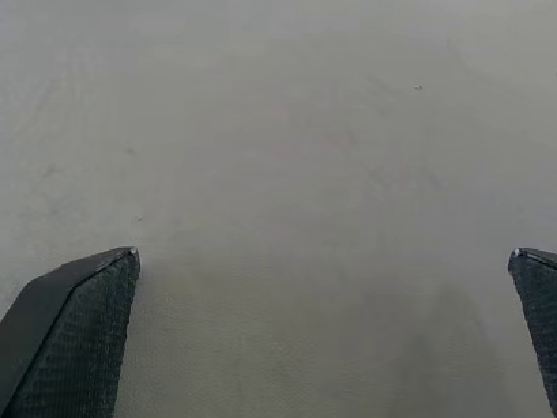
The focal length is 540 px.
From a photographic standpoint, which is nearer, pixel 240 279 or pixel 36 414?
pixel 36 414

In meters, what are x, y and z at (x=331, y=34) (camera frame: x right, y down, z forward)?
(0.016, -0.052, 0.161)

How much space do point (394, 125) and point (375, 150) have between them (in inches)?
0.46

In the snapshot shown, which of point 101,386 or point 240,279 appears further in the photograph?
point 240,279

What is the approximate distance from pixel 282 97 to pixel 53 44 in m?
0.06

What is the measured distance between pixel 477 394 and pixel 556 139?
0.276 ft

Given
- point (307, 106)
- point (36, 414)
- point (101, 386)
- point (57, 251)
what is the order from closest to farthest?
point (36, 414)
point (101, 386)
point (57, 251)
point (307, 106)

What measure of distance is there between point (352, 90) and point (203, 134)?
4.5cm

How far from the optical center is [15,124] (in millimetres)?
121

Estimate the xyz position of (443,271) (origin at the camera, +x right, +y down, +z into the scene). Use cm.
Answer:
(3.6, 1.4, 11.6)

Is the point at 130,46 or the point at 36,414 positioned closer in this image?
the point at 36,414

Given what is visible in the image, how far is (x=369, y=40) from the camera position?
16.3 cm

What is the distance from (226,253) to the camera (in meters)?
0.11

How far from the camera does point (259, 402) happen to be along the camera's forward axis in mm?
92

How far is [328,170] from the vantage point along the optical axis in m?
0.13

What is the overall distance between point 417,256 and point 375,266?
0.01 metres

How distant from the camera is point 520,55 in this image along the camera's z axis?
172 mm

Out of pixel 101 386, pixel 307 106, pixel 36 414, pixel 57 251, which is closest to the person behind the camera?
pixel 36 414

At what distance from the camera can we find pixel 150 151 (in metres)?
0.12

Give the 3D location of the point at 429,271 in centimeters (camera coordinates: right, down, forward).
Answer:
(3.2, 1.4, 11.5)

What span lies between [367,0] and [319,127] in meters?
0.06

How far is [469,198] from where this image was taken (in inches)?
5.13

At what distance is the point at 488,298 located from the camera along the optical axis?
0.11 metres
